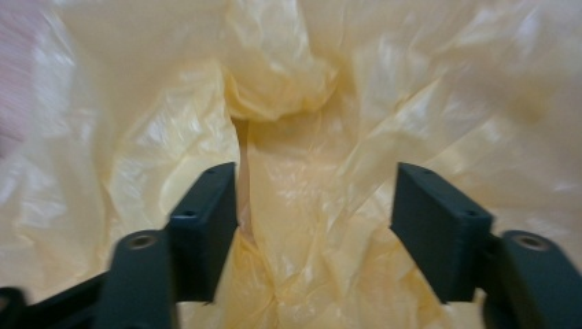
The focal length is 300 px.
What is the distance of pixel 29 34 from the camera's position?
224 mm
